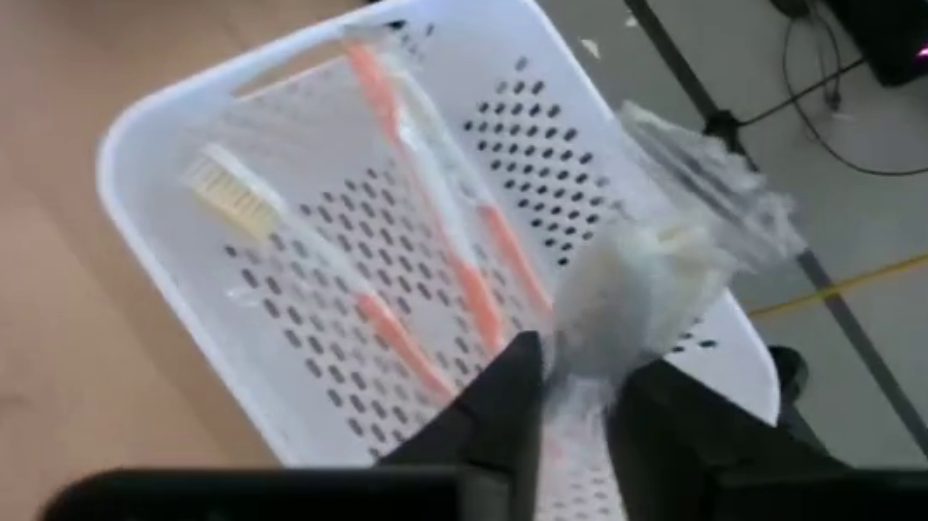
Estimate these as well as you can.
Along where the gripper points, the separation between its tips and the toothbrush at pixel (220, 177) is 8.9 centimetres.
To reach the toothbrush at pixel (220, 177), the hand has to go left.
